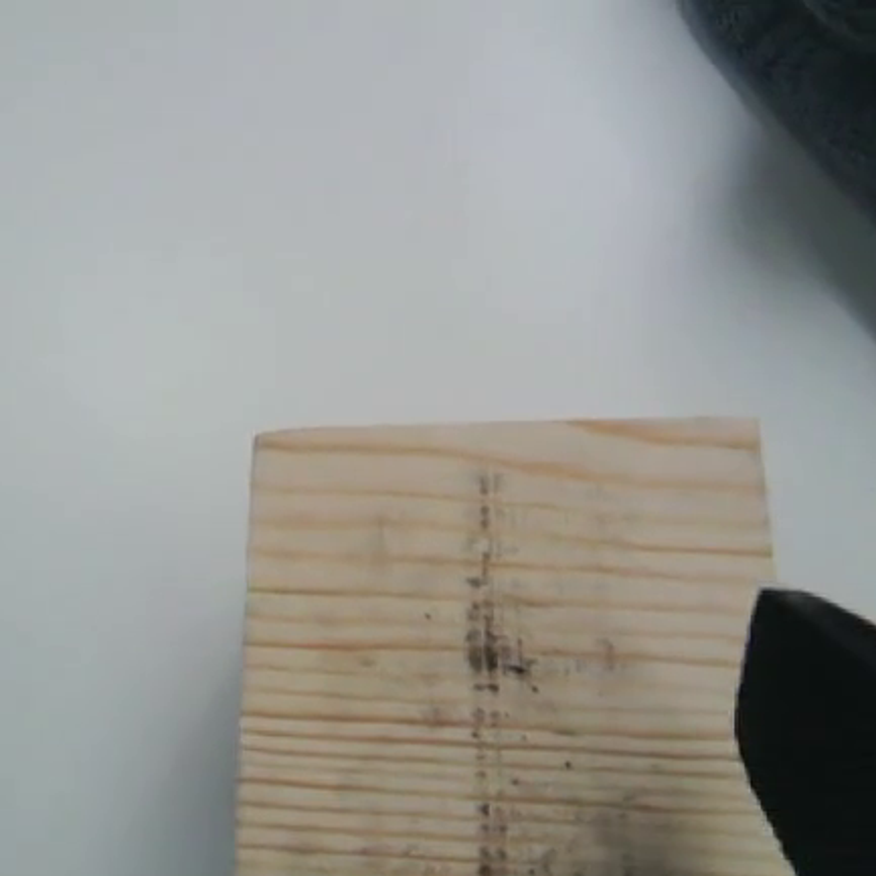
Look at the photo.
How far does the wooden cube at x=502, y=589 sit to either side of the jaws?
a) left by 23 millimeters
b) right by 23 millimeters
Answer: b
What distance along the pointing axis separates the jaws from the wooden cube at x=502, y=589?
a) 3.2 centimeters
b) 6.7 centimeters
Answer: a
